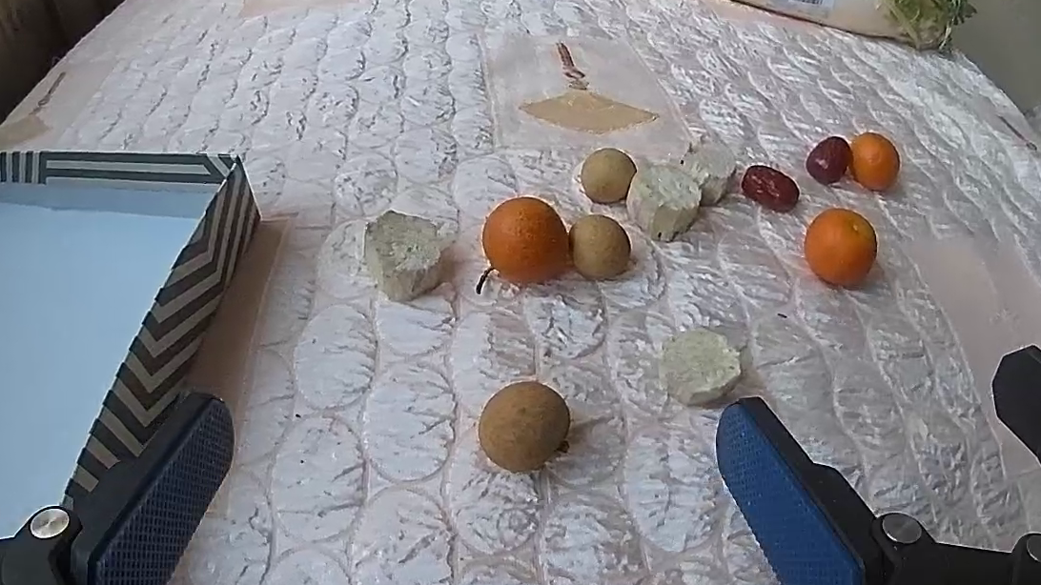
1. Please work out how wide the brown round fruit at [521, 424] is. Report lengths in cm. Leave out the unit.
2.8
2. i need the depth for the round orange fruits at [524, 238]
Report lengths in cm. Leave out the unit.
20.9
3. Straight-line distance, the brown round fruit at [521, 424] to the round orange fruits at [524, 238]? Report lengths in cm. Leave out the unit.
7.3
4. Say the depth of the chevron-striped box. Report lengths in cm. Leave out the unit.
18.0
